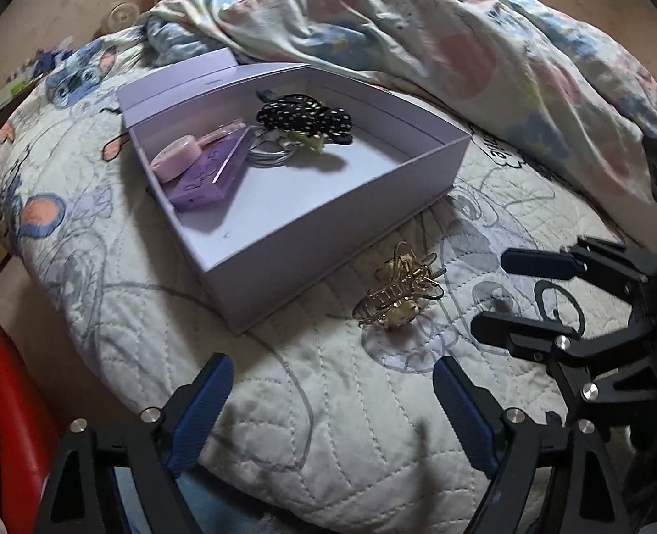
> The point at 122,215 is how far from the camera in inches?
7.4 inches, roughly.
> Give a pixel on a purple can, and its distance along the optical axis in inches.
I don't see the purple can anywhere in the frame.
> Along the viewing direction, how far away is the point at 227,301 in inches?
That's 5.0 inches.
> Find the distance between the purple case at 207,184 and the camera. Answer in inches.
I'd estimate 7.2 inches.
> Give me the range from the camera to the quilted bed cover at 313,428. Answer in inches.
About 4.7 inches.
